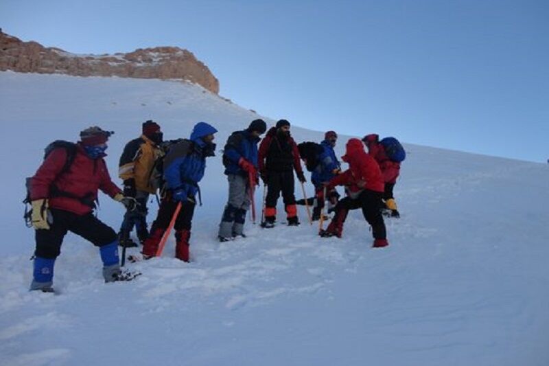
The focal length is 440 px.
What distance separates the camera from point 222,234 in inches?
283

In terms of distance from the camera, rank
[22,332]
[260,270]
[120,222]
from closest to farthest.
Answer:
[22,332], [260,270], [120,222]

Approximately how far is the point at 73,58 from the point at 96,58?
2.80 m

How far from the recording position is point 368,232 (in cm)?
780

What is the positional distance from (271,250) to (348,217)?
2707mm

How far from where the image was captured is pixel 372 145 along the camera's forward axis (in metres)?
8.98

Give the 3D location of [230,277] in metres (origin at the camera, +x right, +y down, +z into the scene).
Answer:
(-0.54, 1.17, 5.46)

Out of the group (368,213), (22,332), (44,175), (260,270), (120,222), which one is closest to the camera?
(22,332)

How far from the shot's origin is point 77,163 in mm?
5113

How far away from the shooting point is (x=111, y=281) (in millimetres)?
5160

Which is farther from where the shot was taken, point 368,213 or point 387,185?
point 387,185

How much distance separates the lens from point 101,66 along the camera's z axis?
4531 centimetres

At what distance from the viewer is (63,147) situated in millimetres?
5008

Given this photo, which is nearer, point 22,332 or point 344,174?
point 22,332

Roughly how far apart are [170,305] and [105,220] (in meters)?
4.87

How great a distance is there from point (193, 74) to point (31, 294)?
50344 mm

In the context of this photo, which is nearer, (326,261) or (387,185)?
(326,261)

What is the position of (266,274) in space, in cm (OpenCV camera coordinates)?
(-10, 117, 566)

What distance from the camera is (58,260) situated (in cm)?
589

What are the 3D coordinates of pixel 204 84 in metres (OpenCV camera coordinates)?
(-8.80, -12.28, 55.09)

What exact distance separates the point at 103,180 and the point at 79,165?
45cm

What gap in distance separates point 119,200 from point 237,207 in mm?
2069

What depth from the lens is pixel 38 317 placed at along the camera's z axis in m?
4.16
